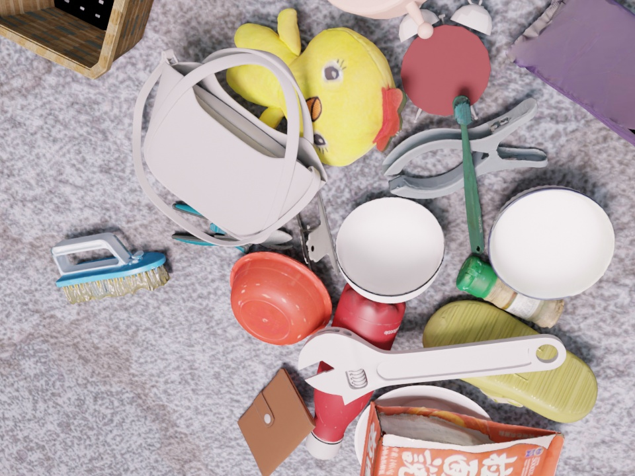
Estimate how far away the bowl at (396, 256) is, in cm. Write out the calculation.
Edges: (335, 248), (445, 248)
Actual size parallel to the image plane ≈ 11.7 cm
Apparent size = 445 - 335 = 110 px
Focal length ≈ 610 px
Depth = focal length · actual size / apparent size = 610 · 11.7 / 110 = 64.9 cm
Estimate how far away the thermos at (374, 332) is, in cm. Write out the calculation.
Edges: (373, 301), (321, 459)
Actual size parallel to the image plane ≈ 19.7 cm
Apparent size = √((373 - 321)² + (459 - 301)²) = 166 px
Depth = focal length · actual size / apparent size = 610 · 19.7 / 166 = 72.4 cm
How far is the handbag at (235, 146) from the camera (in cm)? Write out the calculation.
Edges: (229, 48), (229, 246)
Actual size parallel to the image plane ≈ 19.4 cm
Apparent size = 246 - 48 = 198 px
Depth = focal length · actual size / apparent size = 610 · 19.4 / 198 = 59.8 cm
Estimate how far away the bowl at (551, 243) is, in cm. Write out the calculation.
Edges: (488, 241), (615, 241)
Actual size parallel to the image plane ≈ 13.0 cm
Apparent size = 615 - 488 = 127 px
Depth = focal length · actual size / apparent size = 610 · 13.0 / 127 = 62.4 cm
